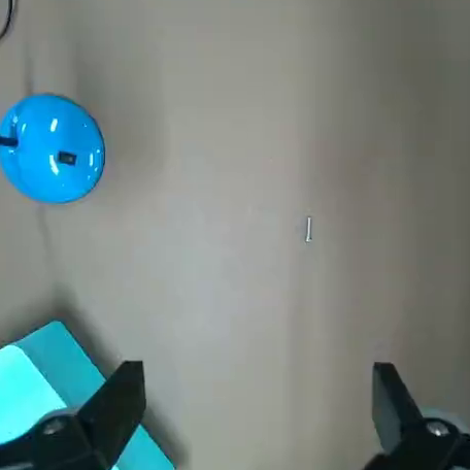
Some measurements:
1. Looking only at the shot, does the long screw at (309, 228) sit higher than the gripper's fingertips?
Yes
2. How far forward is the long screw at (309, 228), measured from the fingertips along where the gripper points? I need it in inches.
15.9 in
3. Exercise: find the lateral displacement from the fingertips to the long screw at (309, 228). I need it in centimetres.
Right 3.9 cm
